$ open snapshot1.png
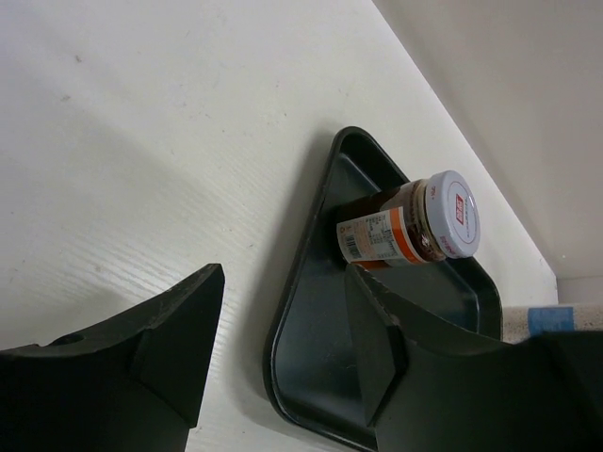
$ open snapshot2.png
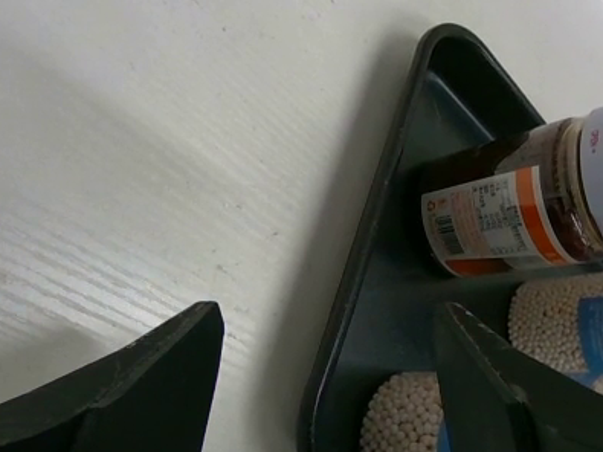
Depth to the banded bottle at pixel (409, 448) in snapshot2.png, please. The banded bottle at pixel (409, 448) in snapshot2.png sits 21.1 cm from the camera.
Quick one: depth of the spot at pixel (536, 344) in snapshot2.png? From the lens, the spot at pixel (536, 344) in snapshot2.png is about 30.4 cm away.
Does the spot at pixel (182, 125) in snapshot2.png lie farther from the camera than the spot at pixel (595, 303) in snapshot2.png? no
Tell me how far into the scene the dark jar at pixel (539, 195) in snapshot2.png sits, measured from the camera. The estimated depth of the dark jar at pixel (539, 195) in snapshot2.png from the camera is 22.8 cm.
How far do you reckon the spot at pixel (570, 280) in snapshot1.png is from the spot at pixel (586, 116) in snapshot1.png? The actual distance between the spot at pixel (570, 280) in snapshot1.png and the spot at pixel (586, 116) in snapshot1.png is close to 48.0 cm.
